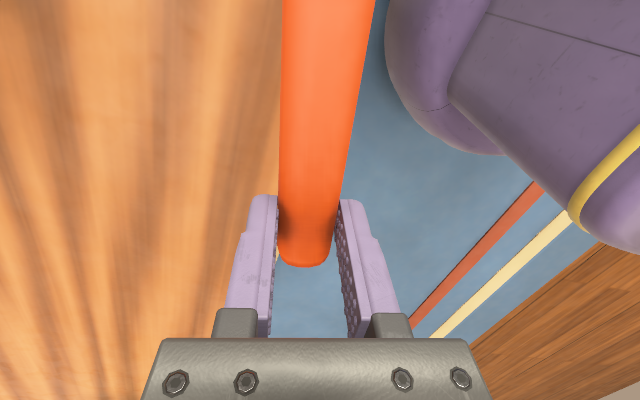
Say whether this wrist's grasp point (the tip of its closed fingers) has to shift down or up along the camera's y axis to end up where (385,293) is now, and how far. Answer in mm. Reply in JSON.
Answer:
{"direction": "down", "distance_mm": 23}

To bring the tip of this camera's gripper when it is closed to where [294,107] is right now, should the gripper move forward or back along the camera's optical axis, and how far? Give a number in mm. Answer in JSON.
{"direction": "back", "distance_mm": 40}

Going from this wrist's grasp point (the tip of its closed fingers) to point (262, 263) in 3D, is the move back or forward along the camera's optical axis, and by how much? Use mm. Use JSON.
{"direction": "back", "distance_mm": 36}

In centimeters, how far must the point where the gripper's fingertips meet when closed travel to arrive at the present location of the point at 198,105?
13.3

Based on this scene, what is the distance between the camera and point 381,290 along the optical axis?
0.298 feet

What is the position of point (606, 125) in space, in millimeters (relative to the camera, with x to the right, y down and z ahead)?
(227, -59, 238)

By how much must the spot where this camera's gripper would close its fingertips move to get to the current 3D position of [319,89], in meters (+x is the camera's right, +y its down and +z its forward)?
(0.005, -0.037, -0.044)

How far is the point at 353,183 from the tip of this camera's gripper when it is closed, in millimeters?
706

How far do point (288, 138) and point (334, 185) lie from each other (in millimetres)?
24

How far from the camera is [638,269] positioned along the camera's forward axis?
1206 millimetres

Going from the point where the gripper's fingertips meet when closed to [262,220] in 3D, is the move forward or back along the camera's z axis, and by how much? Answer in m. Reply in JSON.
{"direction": "back", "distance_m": 0.021}

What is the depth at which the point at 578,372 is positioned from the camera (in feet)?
6.12

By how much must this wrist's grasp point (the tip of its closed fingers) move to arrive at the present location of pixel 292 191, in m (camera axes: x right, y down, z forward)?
(-0.004, -0.008, -0.021)

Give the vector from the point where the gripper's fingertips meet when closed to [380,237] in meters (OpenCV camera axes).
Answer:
(0.200, 0.116, 0.839)

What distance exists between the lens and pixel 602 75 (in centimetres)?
24.9

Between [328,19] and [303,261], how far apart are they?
92mm

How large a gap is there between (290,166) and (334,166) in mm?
15

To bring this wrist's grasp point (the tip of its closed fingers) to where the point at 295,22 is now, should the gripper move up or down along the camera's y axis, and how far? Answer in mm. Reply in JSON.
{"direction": "up", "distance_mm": 51}

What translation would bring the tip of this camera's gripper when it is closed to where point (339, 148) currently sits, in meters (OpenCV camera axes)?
(0.012, -0.022, -0.031)

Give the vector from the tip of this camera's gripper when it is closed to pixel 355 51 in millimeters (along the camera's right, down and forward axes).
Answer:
(15, -45, -49)
